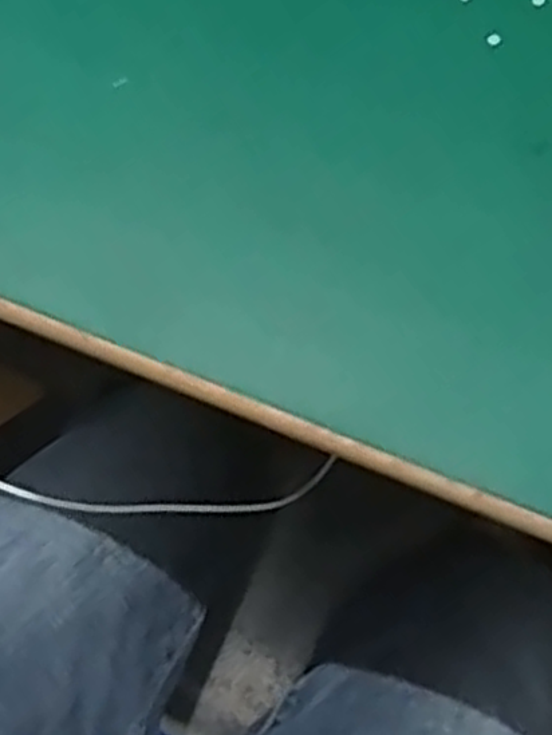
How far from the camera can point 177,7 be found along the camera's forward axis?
376 millimetres

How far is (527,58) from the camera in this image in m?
0.34

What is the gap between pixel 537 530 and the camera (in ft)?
0.94

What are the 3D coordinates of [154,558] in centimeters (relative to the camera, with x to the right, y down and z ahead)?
(-6.4, 9.8, 49.9)

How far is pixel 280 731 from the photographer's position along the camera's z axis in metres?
0.50

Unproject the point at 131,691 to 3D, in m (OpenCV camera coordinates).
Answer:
(-0.073, 0.159, 0.482)

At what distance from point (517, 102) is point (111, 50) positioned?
165mm

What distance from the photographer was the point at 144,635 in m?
0.49

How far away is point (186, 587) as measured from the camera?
1.674 feet

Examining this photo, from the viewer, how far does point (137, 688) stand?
0.49m

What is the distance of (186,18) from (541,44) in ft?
0.46

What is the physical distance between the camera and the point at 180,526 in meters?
0.51

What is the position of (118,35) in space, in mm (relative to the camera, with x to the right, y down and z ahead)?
(-66, -139, 381)

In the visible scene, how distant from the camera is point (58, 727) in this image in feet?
1.45
